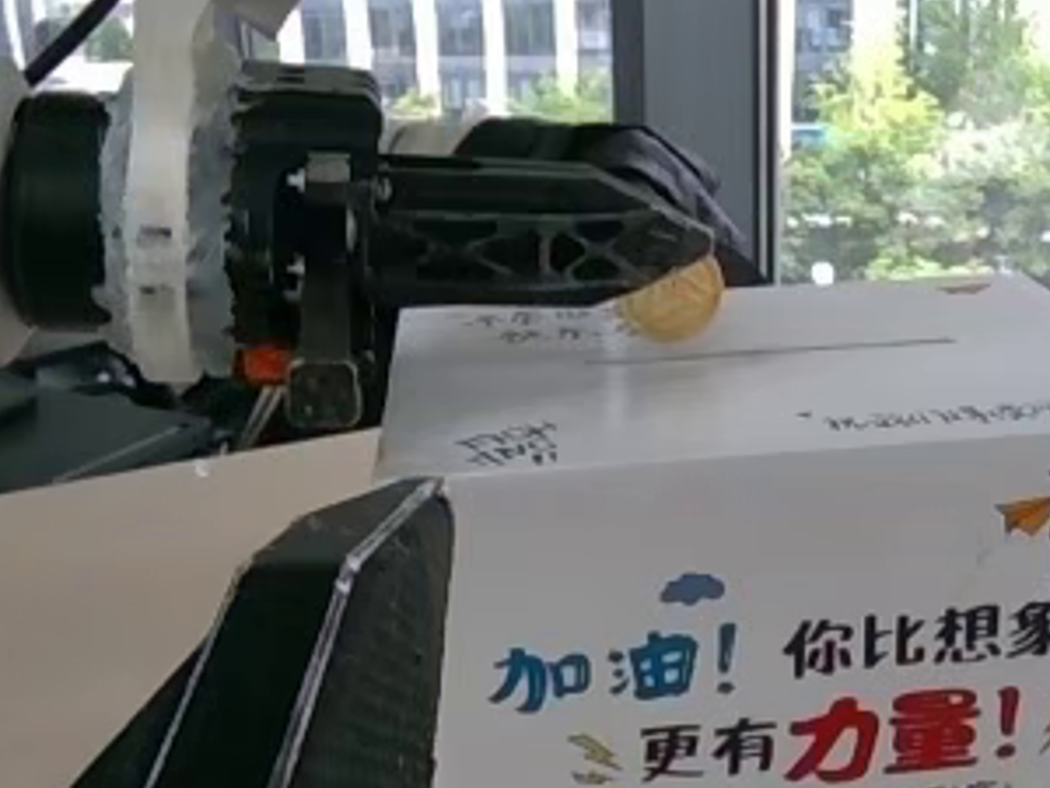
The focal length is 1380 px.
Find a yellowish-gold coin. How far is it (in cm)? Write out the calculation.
Location: (677, 302)
Edge pixels: (630, 331), (721, 286)
Size in pixels = sqrt((721 - 630)**2 + (331 - 286)**2) = 102 px
Physical size ~ 2.3 cm
Distance = focal length * physical size / size in pixels = 1380 * 2.3 / 102 = 31.1 cm
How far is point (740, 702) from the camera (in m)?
0.263
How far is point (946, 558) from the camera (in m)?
0.258
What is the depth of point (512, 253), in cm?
29.7
